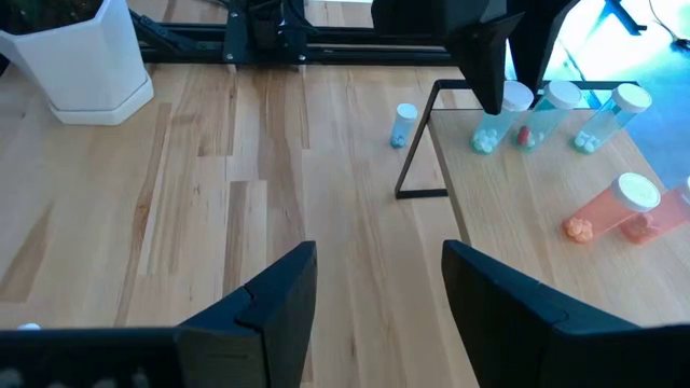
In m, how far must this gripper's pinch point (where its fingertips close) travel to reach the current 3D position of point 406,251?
0.310

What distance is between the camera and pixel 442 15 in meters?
0.210

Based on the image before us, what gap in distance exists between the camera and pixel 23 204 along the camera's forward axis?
15.11 inches

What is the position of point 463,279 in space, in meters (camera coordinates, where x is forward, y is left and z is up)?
(0.090, -0.029, -0.022)

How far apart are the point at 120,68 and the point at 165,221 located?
0.639 ft

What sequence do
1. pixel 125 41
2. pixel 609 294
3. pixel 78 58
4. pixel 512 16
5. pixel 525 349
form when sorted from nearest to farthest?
pixel 525 349 < pixel 512 16 < pixel 609 294 < pixel 78 58 < pixel 125 41

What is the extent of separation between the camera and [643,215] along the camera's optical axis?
0.258m

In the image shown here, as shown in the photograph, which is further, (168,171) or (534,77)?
(168,171)

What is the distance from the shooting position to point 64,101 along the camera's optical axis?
41.4 centimetres

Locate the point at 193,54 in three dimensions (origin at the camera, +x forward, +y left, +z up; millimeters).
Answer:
(522, 238, 210)

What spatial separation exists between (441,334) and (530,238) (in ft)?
0.516

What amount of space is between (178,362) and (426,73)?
1.993ft

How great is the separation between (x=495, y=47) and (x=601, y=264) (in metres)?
0.178

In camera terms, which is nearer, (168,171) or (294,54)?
(168,171)

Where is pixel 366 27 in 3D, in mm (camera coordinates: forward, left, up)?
(609, -25, 292)

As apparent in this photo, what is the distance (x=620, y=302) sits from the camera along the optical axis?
244 millimetres

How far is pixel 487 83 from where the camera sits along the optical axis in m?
0.232

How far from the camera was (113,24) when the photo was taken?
38.1 cm

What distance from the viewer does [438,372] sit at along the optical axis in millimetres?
345

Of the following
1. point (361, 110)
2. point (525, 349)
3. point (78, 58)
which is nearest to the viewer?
point (525, 349)

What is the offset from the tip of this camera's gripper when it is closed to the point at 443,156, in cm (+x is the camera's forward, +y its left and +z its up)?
(19.0, -6.8, 5.0)

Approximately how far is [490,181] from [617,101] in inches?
4.62

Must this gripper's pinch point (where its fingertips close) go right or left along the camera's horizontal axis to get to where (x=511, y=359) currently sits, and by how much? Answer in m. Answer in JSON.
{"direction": "right", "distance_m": 0.021}

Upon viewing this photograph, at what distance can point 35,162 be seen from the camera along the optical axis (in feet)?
1.354

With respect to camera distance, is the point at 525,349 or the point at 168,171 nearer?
the point at 525,349

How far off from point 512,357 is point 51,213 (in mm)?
480

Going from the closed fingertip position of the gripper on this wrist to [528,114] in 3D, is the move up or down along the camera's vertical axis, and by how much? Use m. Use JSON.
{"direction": "up", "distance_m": 0.091}
